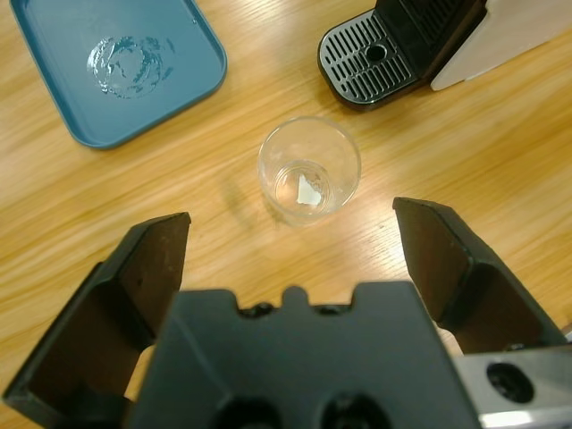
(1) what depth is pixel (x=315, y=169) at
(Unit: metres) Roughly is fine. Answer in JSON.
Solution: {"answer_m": 0.27}
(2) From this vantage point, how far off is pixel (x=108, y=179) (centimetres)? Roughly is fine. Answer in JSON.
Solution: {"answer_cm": 26}
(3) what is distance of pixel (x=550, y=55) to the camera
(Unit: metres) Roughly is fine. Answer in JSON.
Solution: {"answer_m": 0.28}
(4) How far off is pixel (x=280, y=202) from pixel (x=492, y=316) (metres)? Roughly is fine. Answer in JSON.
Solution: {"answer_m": 0.21}
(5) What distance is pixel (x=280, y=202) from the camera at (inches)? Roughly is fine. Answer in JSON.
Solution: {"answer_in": 10}
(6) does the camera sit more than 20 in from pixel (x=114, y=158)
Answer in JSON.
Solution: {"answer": false}
